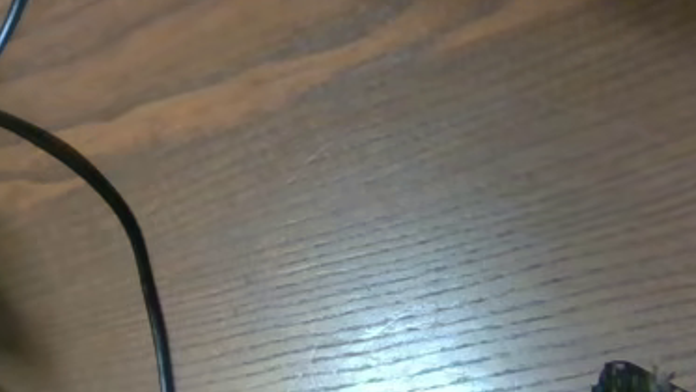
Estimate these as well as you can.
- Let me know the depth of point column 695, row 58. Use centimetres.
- 18 centimeters
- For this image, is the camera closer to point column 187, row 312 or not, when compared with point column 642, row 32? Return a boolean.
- false
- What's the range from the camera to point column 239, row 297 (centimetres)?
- 23 centimeters
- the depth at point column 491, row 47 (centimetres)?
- 20 centimeters
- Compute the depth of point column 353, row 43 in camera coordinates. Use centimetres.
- 20 centimeters
